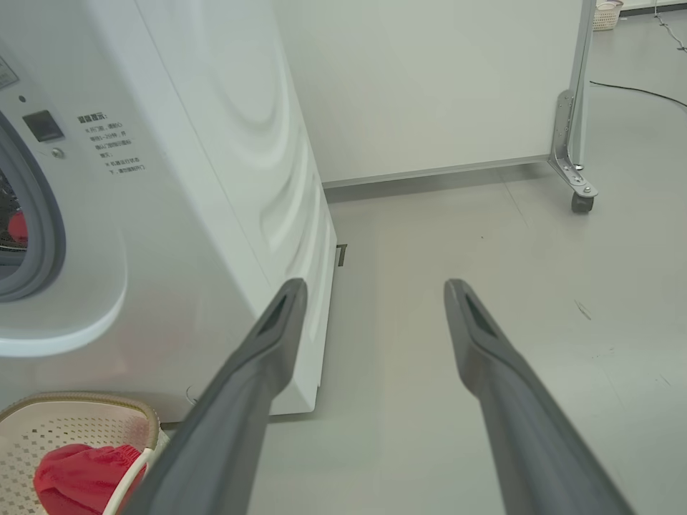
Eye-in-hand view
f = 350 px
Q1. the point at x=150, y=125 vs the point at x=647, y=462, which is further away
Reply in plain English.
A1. The point at x=647, y=462 lies farther out.

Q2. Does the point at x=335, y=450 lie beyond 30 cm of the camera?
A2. Yes

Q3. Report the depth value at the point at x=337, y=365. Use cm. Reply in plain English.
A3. I'd say 58.8 cm.

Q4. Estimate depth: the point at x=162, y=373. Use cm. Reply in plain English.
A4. Somewhere near 43.4 cm.

